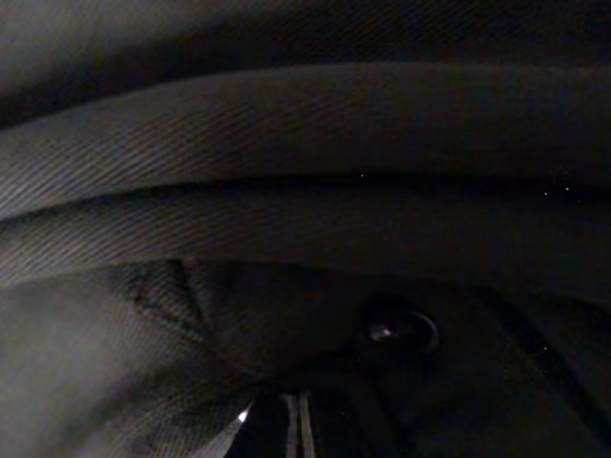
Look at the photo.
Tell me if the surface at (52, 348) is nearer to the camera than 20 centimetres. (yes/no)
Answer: Yes.
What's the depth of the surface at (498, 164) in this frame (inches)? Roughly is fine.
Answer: Approx. 3 inches.
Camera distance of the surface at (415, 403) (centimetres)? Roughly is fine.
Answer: Approx. 10 centimetres.
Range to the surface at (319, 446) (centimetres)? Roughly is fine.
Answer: Approx. 7 centimetres.
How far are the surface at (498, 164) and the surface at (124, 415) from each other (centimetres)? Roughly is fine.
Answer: Approx. 9 centimetres.
